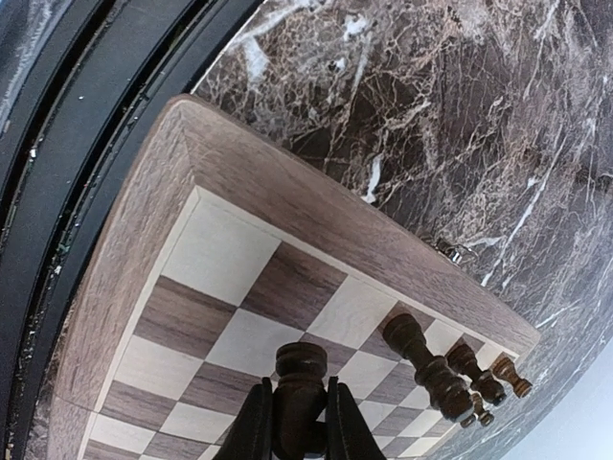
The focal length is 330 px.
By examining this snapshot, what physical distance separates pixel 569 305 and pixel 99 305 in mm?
382

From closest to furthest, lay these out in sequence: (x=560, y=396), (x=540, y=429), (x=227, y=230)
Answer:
(x=227, y=230) < (x=560, y=396) < (x=540, y=429)

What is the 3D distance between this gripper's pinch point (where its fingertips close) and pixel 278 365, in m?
0.012

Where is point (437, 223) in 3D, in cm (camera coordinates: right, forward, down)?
(7.1, 15.6, -0.4)

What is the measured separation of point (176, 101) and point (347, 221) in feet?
0.224

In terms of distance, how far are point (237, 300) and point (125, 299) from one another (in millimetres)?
40

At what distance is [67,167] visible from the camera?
101 mm

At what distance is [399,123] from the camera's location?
0.130 m

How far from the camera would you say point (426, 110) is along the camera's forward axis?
0.428 feet

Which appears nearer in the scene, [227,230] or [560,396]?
[227,230]

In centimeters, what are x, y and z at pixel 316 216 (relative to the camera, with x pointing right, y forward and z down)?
(0.6, 10.9, -0.5)

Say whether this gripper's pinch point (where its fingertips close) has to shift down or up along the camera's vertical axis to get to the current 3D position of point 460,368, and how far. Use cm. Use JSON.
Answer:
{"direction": "down", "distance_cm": 2.6}

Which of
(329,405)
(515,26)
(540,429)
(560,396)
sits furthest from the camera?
(540,429)

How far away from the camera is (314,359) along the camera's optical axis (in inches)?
3.85

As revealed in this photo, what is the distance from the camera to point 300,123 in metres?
0.120

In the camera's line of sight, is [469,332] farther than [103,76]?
Yes

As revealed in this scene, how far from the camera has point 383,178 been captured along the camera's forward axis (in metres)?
0.138

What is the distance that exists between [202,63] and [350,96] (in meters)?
0.057

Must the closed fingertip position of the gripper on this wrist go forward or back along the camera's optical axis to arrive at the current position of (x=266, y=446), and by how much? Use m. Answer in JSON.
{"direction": "back", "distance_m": 0.026}

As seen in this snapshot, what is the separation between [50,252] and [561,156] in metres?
0.293

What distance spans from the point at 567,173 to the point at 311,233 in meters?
0.199

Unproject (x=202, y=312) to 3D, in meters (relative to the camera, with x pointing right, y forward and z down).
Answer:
(-0.034, 0.112, 0.030)

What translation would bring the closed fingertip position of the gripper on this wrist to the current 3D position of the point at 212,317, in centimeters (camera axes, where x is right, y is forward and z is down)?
(-3.2, 2.1, -2.0)

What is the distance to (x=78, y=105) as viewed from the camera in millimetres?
94

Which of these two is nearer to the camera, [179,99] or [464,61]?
[179,99]

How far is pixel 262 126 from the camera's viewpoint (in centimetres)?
11.7

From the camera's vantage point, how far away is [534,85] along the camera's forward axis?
140 millimetres
